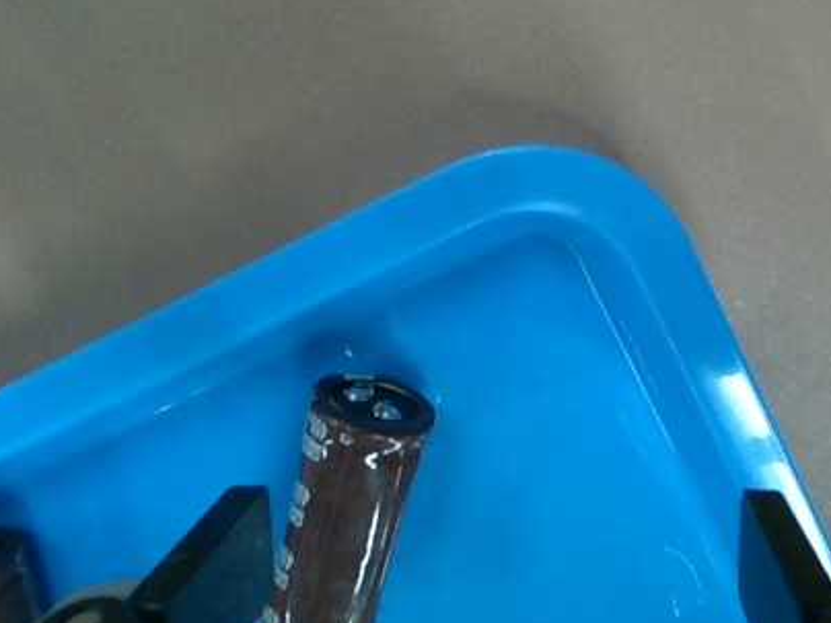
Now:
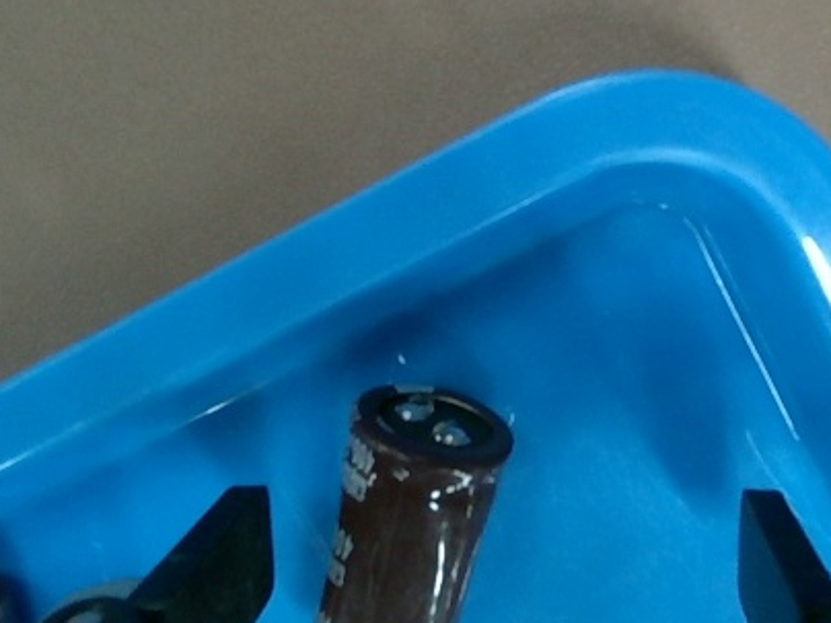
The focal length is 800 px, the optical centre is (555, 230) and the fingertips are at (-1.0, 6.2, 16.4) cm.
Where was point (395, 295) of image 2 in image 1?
[343, 306]
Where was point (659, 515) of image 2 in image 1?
[554, 476]
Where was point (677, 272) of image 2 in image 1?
[567, 288]
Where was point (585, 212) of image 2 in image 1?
[492, 243]
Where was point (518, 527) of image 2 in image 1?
[440, 481]
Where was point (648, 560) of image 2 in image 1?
[546, 511]
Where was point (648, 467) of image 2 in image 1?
[545, 438]
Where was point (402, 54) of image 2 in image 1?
[352, 115]
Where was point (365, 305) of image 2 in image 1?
[320, 312]
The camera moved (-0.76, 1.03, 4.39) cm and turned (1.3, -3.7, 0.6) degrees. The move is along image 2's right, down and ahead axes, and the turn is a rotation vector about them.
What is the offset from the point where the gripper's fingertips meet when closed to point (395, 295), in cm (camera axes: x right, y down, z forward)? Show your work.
Match in image 1: (343, 306)
Lens distortion: small
Corrected for the turn = (343, 306) rotated by (-1.3, 3.7, -0.6) degrees = (398, 325)
Shift in y = 325 − 295 = 30 px
Pixels from centre = 325 − 230 = 95 px
Depth = (focal length × move down − pixels from centre × move ahead) / shift = (800 × 1.03 − 95 × 4.39) / 30 = (824 − 417.05) / 30 = 406.95 / 30 = 13.6 cm
Right of the camera = (x − centre x) × depth / focal length = (395 − 555) × 13.6 / 800 = -2.7 cm
Down from the camera = (y − centre y) × depth / focal length = (295 − 230) × 13.6 / 800 = 1.1 cm
Offset = (right, down, depth) − fingertips = (-2.7, 1.1, 13.6) − (-1.0, 6.2, 16.4) = (-1.7, -5.1, -2.8) cm
Would the fingertips close on that exact spot? no
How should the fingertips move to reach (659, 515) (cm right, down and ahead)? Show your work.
Match in image 1: (554, 476)
Lens distortion: small
Corrected for the turn = (554, 476) rotated by (-1.3, 3.7, -0.6) degrees = (609, 496)
Shift in x = 609 − 659 = -50 px
Pixels from centre = 609 − 555 = 54 px
Depth = (focal length × move right − pixels from centre × move ahead) / shift = (800 × (-0.76) − 54 × 4.39) / (-50) = (-608 − 237.06) / (-50) = -845.06 / (-50) = 16.9 cm
Right of the camera = (x − centre x) × depth / focal length = (659 − 555) × 16.9 / 800 = 2.2 cm
Down from the camera = (y − centre y) × depth / focal length = (515 − 230) × 16.9 / 800 = 6.0 cm
Offset = (right, down, depth) − fingertips = (2.2, 6.0, 16.9) − (-1.0, 6.2, 16.4) = (3.2, -0.2, 0.5) cm
Would the fingertips close on that exact spot? maybe
